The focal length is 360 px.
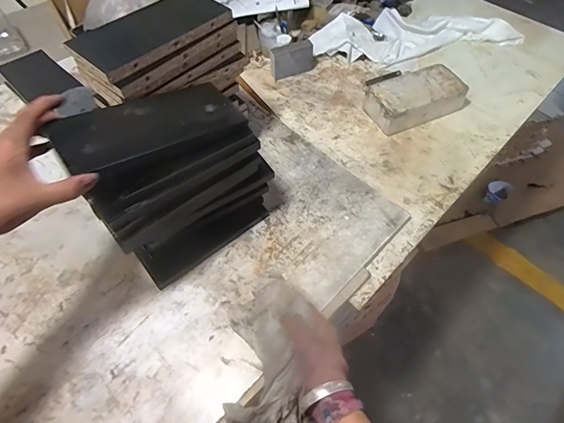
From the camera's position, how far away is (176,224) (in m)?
0.512

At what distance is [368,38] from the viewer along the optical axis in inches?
35.74

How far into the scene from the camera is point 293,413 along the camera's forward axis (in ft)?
1.394

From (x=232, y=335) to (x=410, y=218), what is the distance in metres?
0.353

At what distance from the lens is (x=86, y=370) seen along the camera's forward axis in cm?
51.6

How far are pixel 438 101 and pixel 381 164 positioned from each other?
0.191m

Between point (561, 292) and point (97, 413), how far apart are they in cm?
167.9

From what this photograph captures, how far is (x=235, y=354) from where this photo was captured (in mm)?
519

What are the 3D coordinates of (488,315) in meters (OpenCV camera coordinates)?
(0.820, 0.410, 1.409)

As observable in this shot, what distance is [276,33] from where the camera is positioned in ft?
2.924

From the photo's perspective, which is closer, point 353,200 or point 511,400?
point 353,200

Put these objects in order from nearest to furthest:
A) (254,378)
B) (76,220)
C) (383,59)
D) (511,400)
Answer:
1. (254,378)
2. (76,220)
3. (383,59)
4. (511,400)

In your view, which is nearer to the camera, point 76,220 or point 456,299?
point 76,220

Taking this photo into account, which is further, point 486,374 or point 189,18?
point 486,374

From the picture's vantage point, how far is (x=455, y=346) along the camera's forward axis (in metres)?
1.383

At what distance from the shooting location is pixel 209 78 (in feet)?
1.780

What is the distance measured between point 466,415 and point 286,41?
1361 mm

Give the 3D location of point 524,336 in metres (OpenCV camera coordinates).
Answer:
(0.913, 0.469, 1.328)

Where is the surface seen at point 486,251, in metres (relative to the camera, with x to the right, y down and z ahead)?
(0.890, 0.174, 1.531)

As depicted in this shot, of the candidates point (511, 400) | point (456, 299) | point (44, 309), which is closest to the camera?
point (44, 309)

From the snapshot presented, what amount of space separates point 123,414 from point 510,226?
1.740m

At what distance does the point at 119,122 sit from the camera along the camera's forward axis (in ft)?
1.404

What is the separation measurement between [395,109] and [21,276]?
707 millimetres
